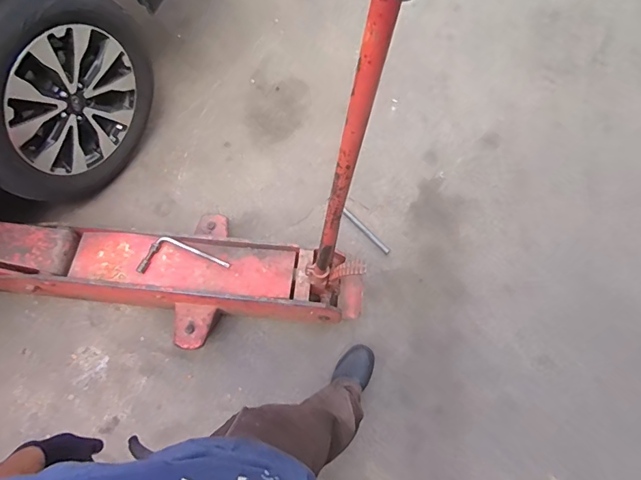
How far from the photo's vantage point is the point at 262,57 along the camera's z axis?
6.954ft

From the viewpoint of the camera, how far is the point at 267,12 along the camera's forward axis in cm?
228.4

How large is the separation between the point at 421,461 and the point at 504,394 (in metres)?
0.345

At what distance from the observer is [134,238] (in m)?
1.417

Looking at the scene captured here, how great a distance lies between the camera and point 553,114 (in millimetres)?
1948

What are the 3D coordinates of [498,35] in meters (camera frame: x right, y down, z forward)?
(0.873, -1.005, 2.163)

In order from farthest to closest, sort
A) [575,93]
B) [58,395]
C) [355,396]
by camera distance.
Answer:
1. [575,93]
2. [58,395]
3. [355,396]

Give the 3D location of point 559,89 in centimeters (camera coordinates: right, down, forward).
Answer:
(107.4, -67.9, 199.9)

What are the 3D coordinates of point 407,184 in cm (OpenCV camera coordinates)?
(34.8, -22.5, 175.8)

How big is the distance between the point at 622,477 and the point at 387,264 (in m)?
0.902

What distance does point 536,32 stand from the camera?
84.91 inches

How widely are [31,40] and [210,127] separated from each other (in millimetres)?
829

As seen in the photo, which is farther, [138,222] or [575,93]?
[575,93]

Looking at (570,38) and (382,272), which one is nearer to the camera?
(382,272)

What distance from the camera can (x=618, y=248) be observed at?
1.837 m

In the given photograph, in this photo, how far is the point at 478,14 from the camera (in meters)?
2.212

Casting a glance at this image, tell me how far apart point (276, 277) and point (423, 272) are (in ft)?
1.932

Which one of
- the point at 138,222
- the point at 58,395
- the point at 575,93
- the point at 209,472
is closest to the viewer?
the point at 209,472

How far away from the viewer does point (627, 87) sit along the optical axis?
2.236m

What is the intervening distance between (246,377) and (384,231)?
75.0 cm

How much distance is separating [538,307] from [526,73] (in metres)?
1.167

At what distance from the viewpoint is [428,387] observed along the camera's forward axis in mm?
1473
